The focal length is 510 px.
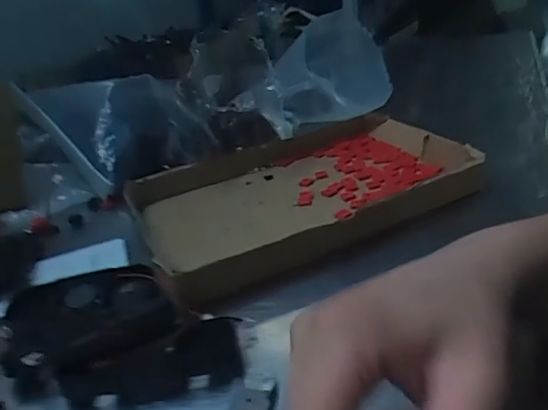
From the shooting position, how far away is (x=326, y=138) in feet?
2.090

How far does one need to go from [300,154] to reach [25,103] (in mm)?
376

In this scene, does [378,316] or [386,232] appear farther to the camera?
[386,232]

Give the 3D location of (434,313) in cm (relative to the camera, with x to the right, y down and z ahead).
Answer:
(5.9, 4.0, 18.5)

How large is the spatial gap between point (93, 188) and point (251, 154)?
19.5 centimetres

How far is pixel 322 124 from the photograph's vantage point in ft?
2.571

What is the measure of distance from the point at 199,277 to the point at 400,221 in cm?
18.5

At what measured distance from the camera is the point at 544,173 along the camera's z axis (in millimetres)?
493

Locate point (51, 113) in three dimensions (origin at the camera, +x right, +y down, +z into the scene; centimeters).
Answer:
(-29.3, -12.0, 68.1)

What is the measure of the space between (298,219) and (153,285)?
160 mm

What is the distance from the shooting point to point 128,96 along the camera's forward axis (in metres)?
0.671

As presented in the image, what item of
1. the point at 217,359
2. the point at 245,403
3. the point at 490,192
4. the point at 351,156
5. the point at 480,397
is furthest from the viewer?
the point at 351,156

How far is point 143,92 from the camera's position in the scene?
2.223 feet

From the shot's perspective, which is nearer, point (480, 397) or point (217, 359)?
point (480, 397)

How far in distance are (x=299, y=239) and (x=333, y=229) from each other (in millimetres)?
30

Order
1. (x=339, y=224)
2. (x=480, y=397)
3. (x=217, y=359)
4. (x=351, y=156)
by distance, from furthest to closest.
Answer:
(x=351, y=156) → (x=339, y=224) → (x=217, y=359) → (x=480, y=397)

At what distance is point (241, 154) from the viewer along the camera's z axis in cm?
60.9

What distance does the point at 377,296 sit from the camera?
187 mm

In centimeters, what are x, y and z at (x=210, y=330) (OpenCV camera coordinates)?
(-4.3, 8.6, 34.9)

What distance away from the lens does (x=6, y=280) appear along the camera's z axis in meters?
0.459

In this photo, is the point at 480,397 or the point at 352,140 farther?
the point at 352,140

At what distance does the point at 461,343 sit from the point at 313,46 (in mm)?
680

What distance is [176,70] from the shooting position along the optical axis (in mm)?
1019
